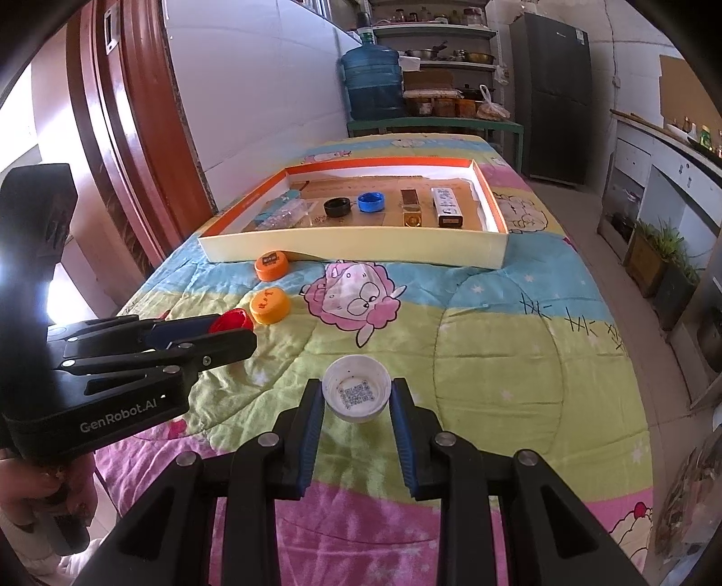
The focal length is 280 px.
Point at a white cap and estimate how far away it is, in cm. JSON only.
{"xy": [357, 383], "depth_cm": 12.0}
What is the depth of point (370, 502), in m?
0.105
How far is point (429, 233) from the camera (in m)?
0.198
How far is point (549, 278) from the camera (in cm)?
18.9
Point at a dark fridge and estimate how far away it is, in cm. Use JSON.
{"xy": [547, 153], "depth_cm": 150.6}
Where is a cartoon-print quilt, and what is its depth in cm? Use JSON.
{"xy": [517, 357], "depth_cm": 14.6}
